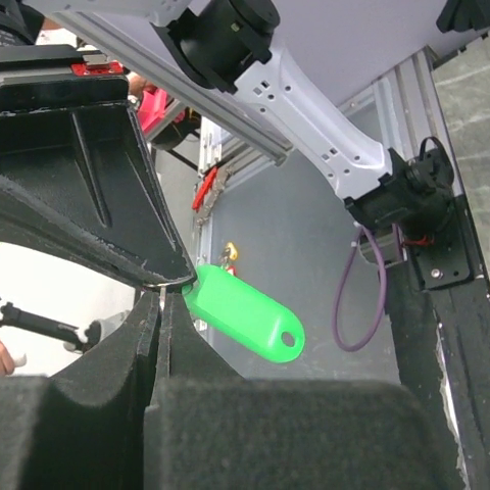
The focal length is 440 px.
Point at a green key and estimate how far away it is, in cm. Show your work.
Location: (225, 301)
Endpoints: (232, 337), (259, 292)
Span in the image = sqrt((259 - 232)^2 + (337 - 292)^2) = 52 px
Real span: about 2.0 cm
Depth = focal length * real span / span in the image = 440 * 2.0 / 52 = 16.9 cm
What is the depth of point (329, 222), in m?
0.728
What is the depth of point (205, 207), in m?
1.057
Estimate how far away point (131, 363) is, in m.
0.083
